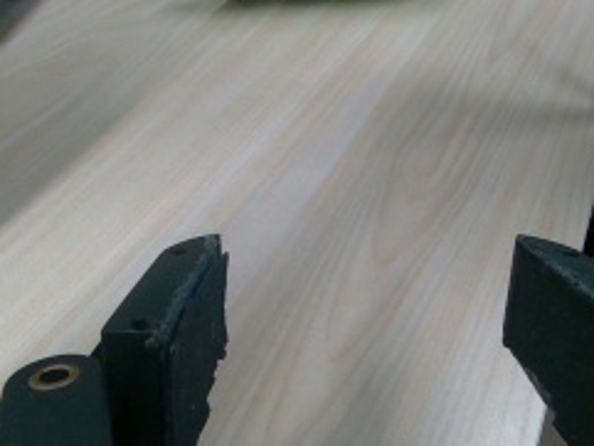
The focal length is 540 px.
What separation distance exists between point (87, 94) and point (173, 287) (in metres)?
0.196

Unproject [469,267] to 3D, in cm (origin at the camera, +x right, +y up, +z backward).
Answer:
(6.6, -1.7, -19.9)

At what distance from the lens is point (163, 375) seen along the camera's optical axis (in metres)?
0.070

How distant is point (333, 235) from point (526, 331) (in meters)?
0.111

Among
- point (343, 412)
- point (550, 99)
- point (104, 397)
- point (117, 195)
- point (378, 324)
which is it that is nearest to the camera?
point (104, 397)

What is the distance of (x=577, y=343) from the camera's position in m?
0.081

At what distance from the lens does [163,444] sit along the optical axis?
2.83 inches

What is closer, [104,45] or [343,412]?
[343,412]

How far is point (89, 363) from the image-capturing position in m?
0.070

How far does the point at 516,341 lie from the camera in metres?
0.106

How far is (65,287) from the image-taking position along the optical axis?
7.29 inches

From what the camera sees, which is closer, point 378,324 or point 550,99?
point 378,324

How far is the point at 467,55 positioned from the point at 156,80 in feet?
0.535

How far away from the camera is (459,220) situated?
0.701ft

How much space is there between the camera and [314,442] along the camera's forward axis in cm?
15.6

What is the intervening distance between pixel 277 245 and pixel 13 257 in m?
0.093

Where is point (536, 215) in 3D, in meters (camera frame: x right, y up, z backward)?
(0.100, 0.003, -0.218)

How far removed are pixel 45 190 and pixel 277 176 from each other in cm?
9.0

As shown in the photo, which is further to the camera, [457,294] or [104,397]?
[457,294]

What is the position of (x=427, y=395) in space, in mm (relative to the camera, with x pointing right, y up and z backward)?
(42, -55, -167)

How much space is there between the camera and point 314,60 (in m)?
0.277

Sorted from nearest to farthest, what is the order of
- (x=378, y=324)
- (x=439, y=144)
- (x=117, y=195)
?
(x=378, y=324) < (x=117, y=195) < (x=439, y=144)

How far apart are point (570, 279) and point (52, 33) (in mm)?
277
